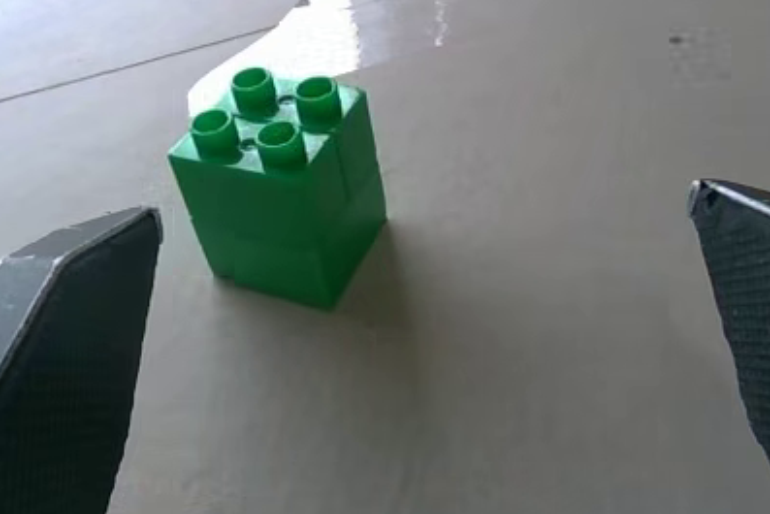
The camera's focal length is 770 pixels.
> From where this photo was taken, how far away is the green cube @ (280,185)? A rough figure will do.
It's 14 cm away.
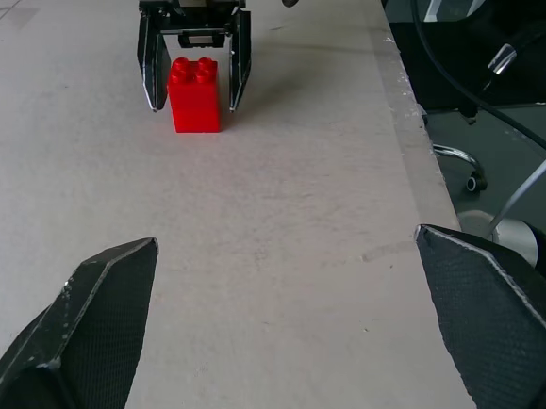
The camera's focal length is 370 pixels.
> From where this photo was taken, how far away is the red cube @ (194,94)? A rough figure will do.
It's 24 cm away.
